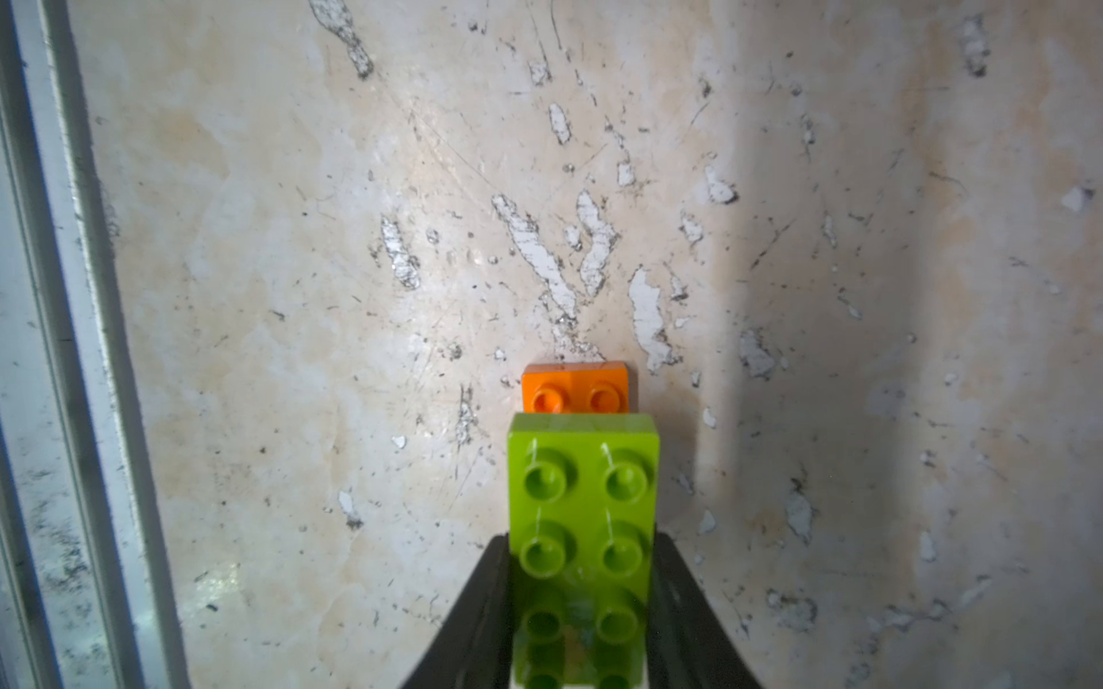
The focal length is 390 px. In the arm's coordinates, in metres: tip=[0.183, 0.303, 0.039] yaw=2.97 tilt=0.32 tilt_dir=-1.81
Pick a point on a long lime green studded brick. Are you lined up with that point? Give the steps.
Long lime green studded brick: at (582, 476)
Going straight down, the gripper lands at: (569, 556)
Error right in the image ≈ 0.002 m
Error up in the image ≈ 0.028 m
Image right, in the arm's axes = (cos(yaw), sin(yaw)) = (cos(2.97), sin(2.97)) = (-0.985, 0.171)
Image up, in the arm's axes = (-sin(yaw), cos(yaw)) = (-0.171, -0.985)
Move = error right · image right + error up · image up = 0.002 · (-0.985, 0.171) + 0.028 · (-0.171, -0.985) = (-0.007, -0.027) m
Target = tip + move = (0.183, 0.303) + (-0.007, -0.027) = (0.176, 0.276) m
Length of the move = √((-0.007)² + (-0.027)²) = 0.028 m
Lined up (within 0.02 m)? 0.028 ≥ 0.02, so no
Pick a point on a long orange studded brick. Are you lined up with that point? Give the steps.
Long orange studded brick: at (577, 388)
Going straight down, the gripper lands at: (569, 556)
Error right in the image ≈ 0.003 m
Error up in the image ≈ 0.034 m
Image right, in the arm's axes = (cos(yaw), sin(yaw)) = (cos(2.97), sin(2.97)) = (-0.985, 0.171)
Image up, in the arm's axes = (-sin(yaw), cos(yaw)) = (-0.171, -0.985)
Move = error right · image right + error up · image up = 0.003 · (-0.985, 0.171) + 0.034 · (-0.171, -0.985) = (-0.009, -0.033) m
Target = tip + move = (0.183, 0.303) + (-0.009, -0.033) = (0.174, 0.270) m
Length of the move = √((-0.009)² + (-0.033)²) = 0.034 m
Lined up (within 0.02 m)? 0.034 ≥ 0.02, so no
